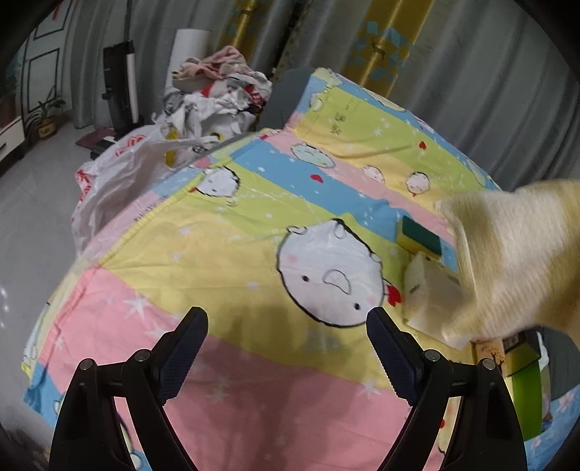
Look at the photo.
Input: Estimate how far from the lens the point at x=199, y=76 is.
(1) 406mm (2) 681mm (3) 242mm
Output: 1
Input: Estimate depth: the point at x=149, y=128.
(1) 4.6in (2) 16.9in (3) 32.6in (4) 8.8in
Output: 2
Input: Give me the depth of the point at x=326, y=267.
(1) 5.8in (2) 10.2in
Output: 2
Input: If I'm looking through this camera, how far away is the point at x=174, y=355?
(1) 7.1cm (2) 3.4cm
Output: 1
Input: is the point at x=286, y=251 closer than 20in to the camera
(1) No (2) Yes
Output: 2
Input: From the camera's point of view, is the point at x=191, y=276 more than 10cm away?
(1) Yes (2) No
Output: 1
